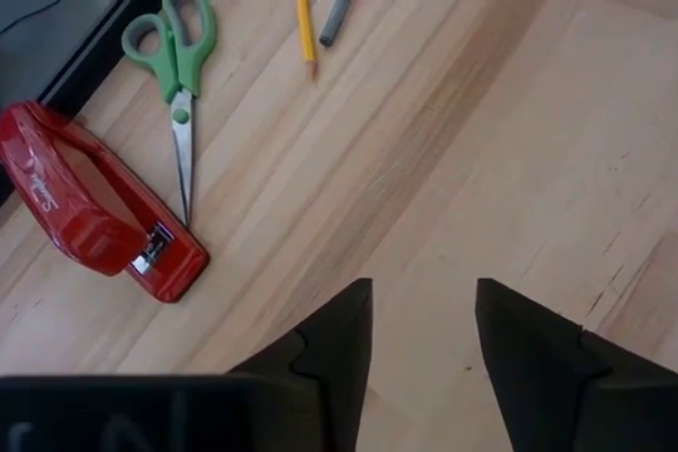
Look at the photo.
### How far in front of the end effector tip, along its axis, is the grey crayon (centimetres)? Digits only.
20.2

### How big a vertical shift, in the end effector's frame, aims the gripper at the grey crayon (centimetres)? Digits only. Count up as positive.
+9.2

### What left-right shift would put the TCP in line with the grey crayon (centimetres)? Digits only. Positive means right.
-5.1

